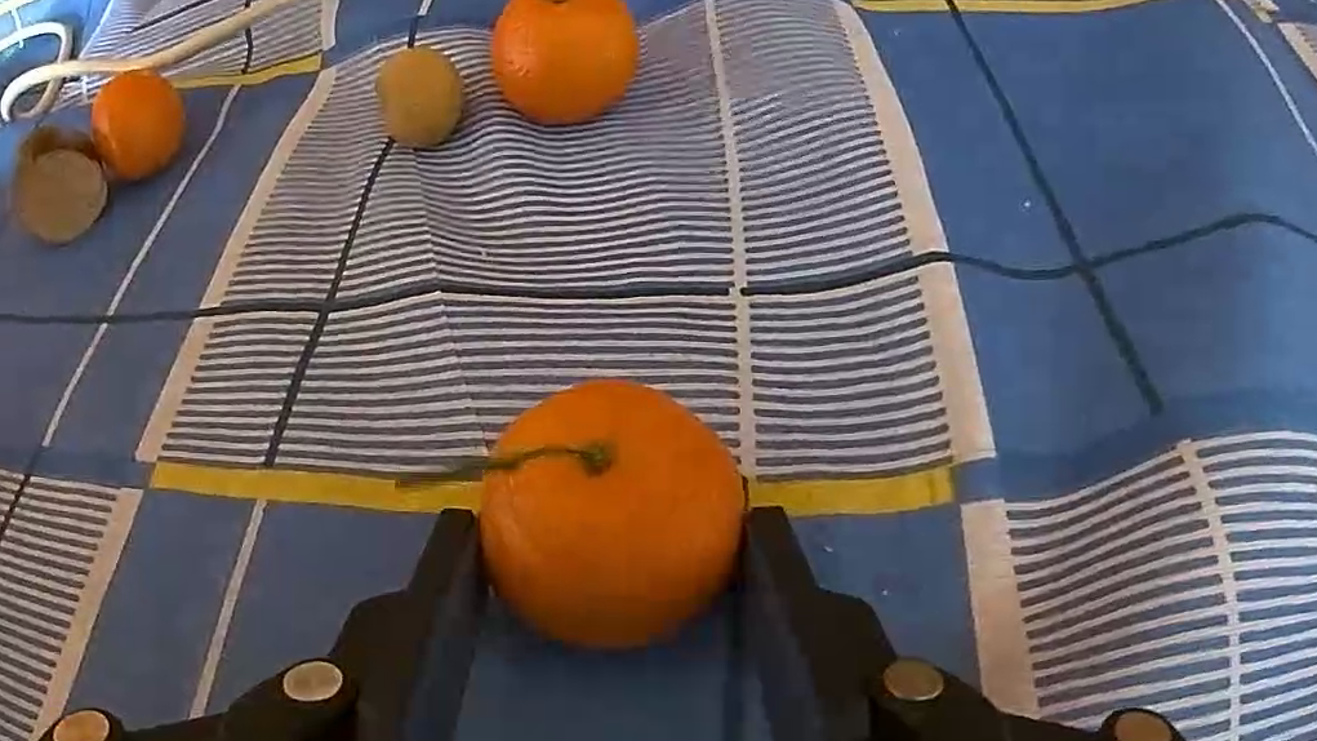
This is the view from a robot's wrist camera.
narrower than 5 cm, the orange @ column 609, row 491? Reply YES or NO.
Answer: YES.
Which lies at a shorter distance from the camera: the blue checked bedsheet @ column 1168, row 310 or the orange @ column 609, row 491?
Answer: The orange.
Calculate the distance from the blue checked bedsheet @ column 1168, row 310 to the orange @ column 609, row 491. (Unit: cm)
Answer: 11.5 cm.
